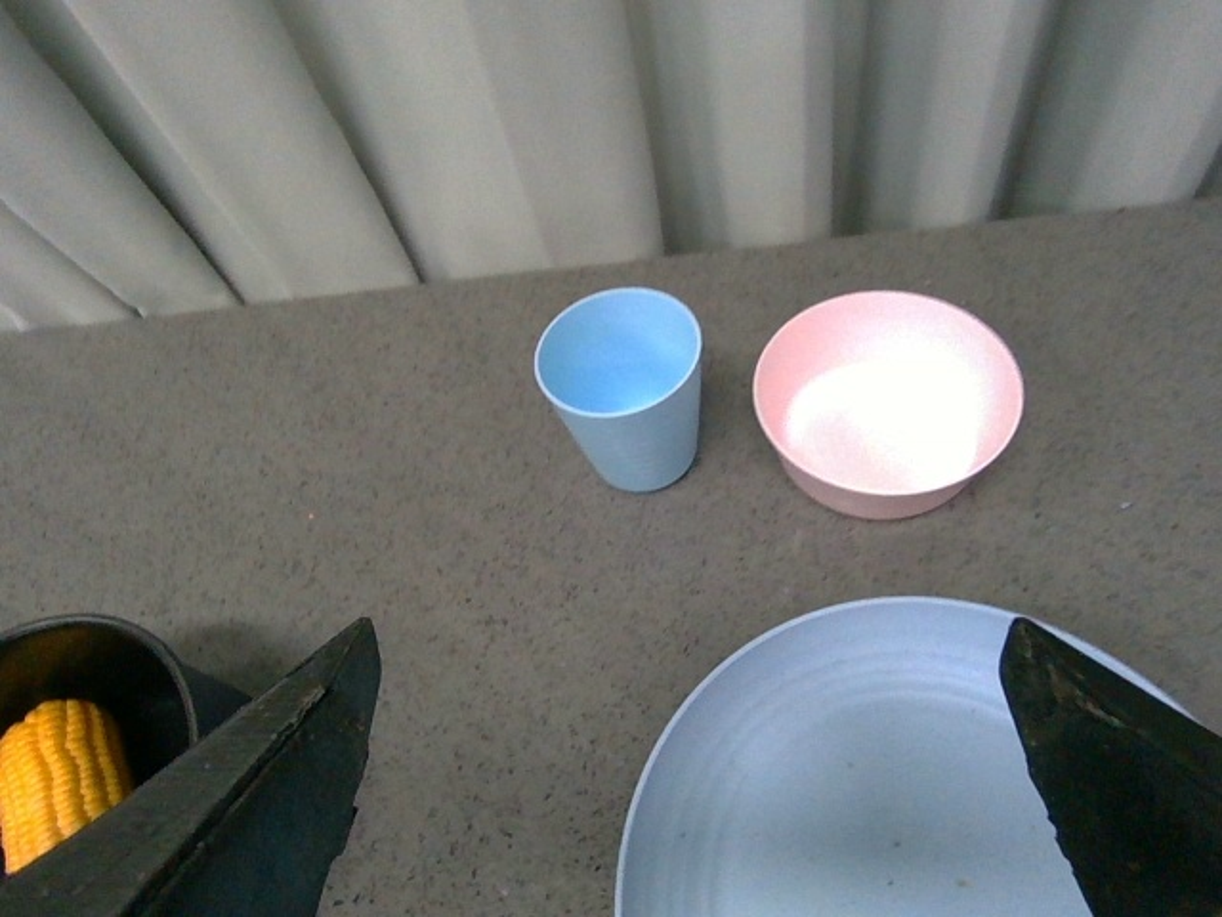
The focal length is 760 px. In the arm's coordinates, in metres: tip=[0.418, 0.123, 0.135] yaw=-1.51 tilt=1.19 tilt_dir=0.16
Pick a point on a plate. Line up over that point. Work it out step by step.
Plate: at (837, 774)
Going straight down, the gripper lands at: (777, 895)
Error right in the picture ≈ 0.028 m
Error up in the picture ≈ 0.040 m
Picture right, in the arm's axes = (cos(yaw), sin(yaw)) = (cos(-1.51), sin(-1.51)) = (0.061, -0.998)
Picture up, in the arm's axes = (-sin(yaw), cos(yaw)) = (0.998, 0.061)
Move = error right × picture right + error up × picture up = 0.028 × (0.061, -0.998) + 0.040 × (0.998, 0.061) = (0.042, -0.026) m
Target = tip + move = (0.418, 0.123) + (0.042, -0.026) = (0.460, 0.097) m
Length of the move = √(0.042² + (-0.026)²) = 0.049 m
Already lined up (within 0.02 m)? 0.049 ≥ 0.02, so no
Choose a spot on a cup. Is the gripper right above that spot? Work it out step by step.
Cup: at (617, 358)
Going straight down, the gripper lands at: (777, 895)
Error right in the picture ≈ -0.048 m
Error up in the picture ≈ 0.234 m
Picture right, in the arm's axes = (cos(yaw), sin(yaw)) = (cos(-1.51), sin(-1.51)) = (0.061, -0.998)
Picture up, in the arm's axes = (-sin(yaw), cos(yaw)) = (0.998, 0.061)
Move = error right × picture right + error up × picture up = -0.048 × (0.061, -0.998) + 0.234 × (0.998, 0.061) = (0.231, 0.062) m
Target = tip + move = (0.418, 0.123) + (0.231, 0.062) = (0.649, 0.185) m
Length of the move = √(0.231² + 0.062²) = 0.239 m
Lined up (within 0.02 m)? 0.239 ≥ 0.02, so no
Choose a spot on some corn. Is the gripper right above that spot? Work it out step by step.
Corn: at (65, 772)
Going straight down, the gripper lands at: (777, 895)
Error right in the picture ≈ -0.285 m
Error up in the picture ≈ 0.045 m
Picture right, in the arm's axes = (cos(yaw), sin(yaw)) = (cos(-1.51), sin(-1.51)) = (0.061, -0.998)
Picture up, in the arm's axes = (-sin(yaw), cos(yaw)) = (0.998, 0.061)
Move = error right × picture right + error up × picture up = -0.285 × (0.061, -0.998) + 0.045 × (0.998, 0.061) = (0.028, 0.287) m
Target = tip + move = (0.418, 0.123) + (0.028, 0.287) = (0.446, 0.410) m
Length of the move = √(0.028² + 0.287²) = 0.288 m
Lined up (within 0.02 m)? 0.288 ≥ 0.02, so no
